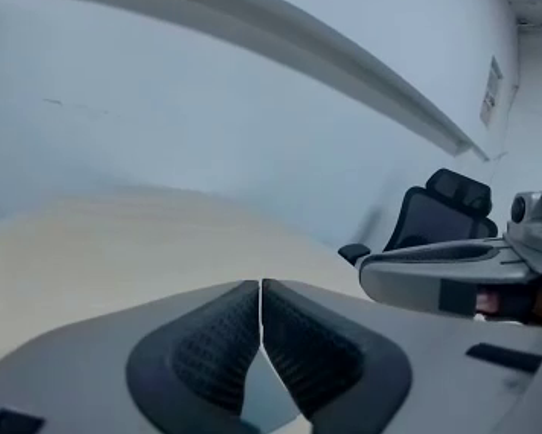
Which is more close to camera, the point at column 116, row 69 or the point at column 160, row 160?
the point at column 116, row 69
Can you tell me whether the point at column 387, row 293 or the point at column 192, row 17 is closer to the camera?
the point at column 387, row 293
So how far away from us is the point at column 52, row 188 in this picture? A rough figure will do.
0.66 metres
0.29 metres — is the point at column 165, row 212 closer than that to the camera? Write 1 for yes and 0 for no.
0
What's the distance to the point at column 198, row 79 from the camera position? A rough figure will do.
0.70 metres
Estimate the distance that separates the point at column 198, row 79 and the point at column 116, row 69. A rough figure will do.
0.29 metres
Using depth, how far is the point at column 165, row 212 from the point at column 192, row 17? A rough figure will do.
0.68 metres
